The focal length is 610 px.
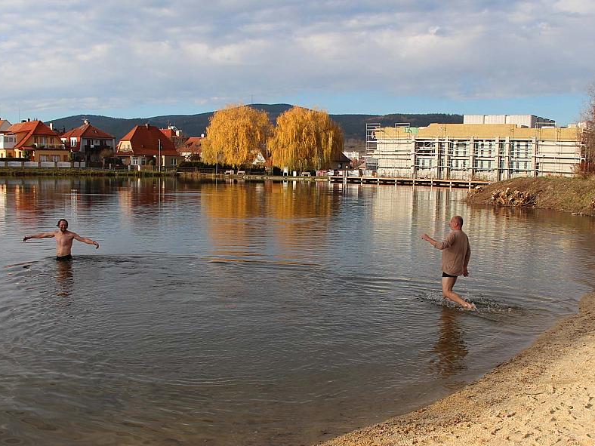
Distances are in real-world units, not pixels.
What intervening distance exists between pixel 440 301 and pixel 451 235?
164 cm

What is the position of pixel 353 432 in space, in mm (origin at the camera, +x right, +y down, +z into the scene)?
(602, 2242, 6586)

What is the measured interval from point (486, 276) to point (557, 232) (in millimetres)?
12922

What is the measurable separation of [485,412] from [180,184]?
2592 inches

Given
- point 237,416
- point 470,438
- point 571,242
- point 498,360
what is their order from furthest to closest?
point 571,242 → point 498,360 → point 237,416 → point 470,438

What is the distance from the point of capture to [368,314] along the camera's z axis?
11.7 metres

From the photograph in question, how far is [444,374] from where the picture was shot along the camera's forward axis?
8576mm

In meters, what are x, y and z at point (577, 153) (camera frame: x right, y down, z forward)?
(32.21, -8.00, 71.19)

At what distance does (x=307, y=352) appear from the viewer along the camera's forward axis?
9426 mm

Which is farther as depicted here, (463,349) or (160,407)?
(463,349)

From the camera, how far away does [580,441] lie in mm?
5458

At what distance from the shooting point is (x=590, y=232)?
89.0 ft

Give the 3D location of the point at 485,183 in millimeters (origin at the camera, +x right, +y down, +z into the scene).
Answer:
(22032, -4680, 72143)

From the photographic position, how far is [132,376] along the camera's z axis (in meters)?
8.20

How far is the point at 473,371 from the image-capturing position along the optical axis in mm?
8708

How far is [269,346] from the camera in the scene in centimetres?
965

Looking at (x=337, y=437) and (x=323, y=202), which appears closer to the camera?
(x=337, y=437)

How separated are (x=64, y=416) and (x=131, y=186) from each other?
5744 centimetres

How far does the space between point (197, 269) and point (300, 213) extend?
1806 cm

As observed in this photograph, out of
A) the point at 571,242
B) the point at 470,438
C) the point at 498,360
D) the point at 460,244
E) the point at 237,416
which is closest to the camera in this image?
the point at 470,438

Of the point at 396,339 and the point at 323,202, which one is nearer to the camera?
the point at 396,339

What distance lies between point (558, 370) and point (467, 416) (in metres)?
2.17

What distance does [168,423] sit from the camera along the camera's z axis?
22.3ft
